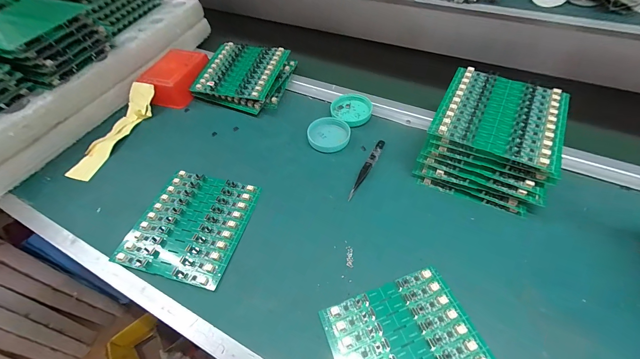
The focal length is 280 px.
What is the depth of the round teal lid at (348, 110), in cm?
45.9
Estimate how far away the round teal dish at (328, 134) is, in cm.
42.4
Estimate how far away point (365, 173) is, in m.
0.382
